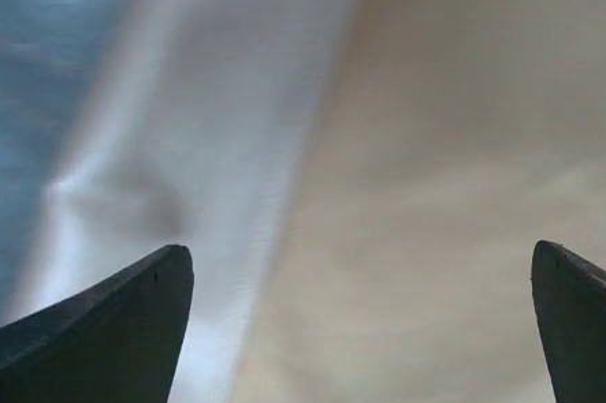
1. With respect to the gripper, is the cloth at [598, 59] located on the left or on the right?
Right
2. What's the remaining forward stroke to the cloth at [598, 59]? Roughly is fine.
Around 0.04m
